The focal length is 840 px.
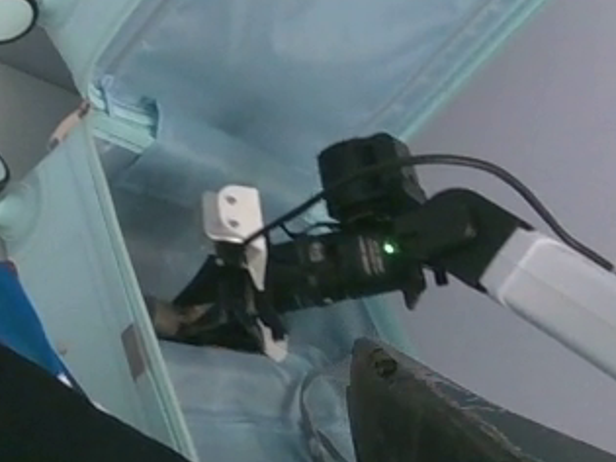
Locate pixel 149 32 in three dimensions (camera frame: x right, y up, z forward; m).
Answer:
(-0.119, 0.149, 0.625)

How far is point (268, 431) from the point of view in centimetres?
78.3

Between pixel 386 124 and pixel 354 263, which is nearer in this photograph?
pixel 354 263

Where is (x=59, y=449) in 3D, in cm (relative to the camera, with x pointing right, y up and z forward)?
(-9.7, -8.6, 31.7)

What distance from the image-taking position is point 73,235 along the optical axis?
0.556 metres

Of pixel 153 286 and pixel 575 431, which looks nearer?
pixel 153 286

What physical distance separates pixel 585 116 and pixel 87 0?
56.7 cm

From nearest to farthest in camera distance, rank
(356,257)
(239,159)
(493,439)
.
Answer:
(493,439) < (356,257) < (239,159)

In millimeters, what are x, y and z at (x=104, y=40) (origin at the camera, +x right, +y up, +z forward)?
(-147, 138, 596)

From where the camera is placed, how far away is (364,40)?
783 mm

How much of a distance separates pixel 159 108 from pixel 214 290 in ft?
0.522

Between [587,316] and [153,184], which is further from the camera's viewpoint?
[153,184]

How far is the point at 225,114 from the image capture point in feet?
2.423

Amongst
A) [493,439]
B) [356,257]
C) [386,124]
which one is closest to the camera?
[493,439]

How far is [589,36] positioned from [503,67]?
8.9 centimetres

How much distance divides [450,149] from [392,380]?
912 millimetres

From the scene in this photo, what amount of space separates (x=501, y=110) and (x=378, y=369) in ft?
2.926

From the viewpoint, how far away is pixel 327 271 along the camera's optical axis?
2.209 ft

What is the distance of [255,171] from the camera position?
780 mm

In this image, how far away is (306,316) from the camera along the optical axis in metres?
0.910

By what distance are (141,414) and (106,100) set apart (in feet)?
0.824

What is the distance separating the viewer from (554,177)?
96.0 cm

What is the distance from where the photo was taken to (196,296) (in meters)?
0.725
